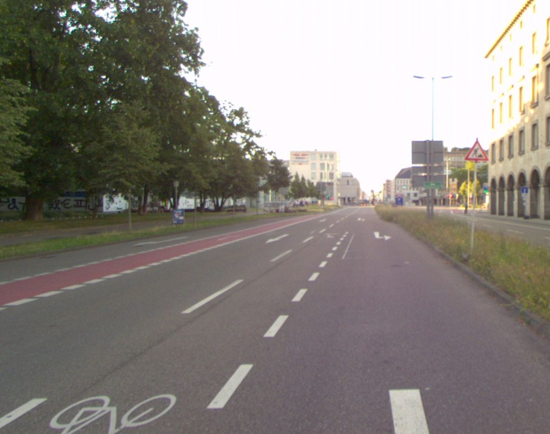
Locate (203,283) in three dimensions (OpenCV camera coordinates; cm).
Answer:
(-138, 142, 1078)

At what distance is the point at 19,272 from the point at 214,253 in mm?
5363

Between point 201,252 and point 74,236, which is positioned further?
point 74,236

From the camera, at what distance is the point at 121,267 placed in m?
14.1

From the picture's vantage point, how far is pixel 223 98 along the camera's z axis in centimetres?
6734

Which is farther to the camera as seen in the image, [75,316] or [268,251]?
[268,251]

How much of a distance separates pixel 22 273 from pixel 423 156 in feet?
70.3

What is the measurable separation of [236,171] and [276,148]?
771 inches

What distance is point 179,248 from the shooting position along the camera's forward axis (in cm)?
1916

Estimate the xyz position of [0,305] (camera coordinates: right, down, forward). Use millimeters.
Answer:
(-4630, 1532, 9501)

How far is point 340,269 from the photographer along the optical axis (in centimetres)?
1180

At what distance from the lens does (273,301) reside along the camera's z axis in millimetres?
8302

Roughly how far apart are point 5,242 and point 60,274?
10.8 meters

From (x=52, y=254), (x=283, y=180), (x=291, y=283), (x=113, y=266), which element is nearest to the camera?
(x=291, y=283)

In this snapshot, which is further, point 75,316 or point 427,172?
point 427,172

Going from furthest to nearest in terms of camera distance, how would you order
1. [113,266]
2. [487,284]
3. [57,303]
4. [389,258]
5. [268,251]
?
1. [268,251]
2. [113,266]
3. [389,258]
4. [57,303]
5. [487,284]

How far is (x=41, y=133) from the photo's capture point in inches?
1065

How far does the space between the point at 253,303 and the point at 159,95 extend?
82.4 feet

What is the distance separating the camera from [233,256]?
1584cm

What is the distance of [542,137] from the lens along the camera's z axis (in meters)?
37.1

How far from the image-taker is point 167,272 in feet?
42.3

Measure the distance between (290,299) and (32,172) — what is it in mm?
26925

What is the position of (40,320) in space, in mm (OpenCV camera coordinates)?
(-3374, 1547, 8029)
